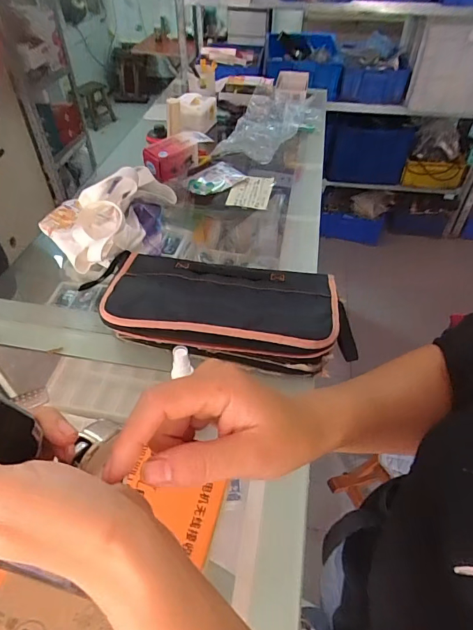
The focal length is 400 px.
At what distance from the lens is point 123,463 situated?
0.179m

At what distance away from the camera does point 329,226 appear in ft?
6.703

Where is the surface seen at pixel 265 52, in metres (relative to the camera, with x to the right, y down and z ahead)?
(0.116, -1.057, 1.624)

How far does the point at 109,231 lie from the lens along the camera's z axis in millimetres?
677

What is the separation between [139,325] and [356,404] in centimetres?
32.0

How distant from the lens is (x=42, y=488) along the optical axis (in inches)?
6.14

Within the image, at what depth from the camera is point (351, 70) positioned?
1.639 m

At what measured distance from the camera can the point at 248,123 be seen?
41.09 inches

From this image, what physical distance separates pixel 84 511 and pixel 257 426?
3.36 inches

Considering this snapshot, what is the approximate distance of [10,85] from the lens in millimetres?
1610

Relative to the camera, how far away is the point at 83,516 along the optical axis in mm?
158

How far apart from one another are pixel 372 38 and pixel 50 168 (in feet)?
5.251

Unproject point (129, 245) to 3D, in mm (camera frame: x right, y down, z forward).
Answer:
(-176, -114, 665)

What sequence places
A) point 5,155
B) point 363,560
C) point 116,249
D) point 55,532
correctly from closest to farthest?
point 55,532 → point 363,560 → point 116,249 → point 5,155

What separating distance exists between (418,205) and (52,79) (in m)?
1.835

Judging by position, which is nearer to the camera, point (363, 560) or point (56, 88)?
point (363, 560)

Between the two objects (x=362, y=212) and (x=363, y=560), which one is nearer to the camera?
(x=363, y=560)

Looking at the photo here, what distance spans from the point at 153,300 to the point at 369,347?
5.048ft

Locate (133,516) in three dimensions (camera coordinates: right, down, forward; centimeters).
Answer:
(-4.4, 8.6, 17.2)

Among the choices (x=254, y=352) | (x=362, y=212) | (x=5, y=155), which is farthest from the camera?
(x=362, y=212)

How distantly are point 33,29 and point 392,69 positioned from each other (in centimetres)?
145.9

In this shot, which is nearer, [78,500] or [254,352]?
[78,500]

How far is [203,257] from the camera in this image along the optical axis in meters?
0.880
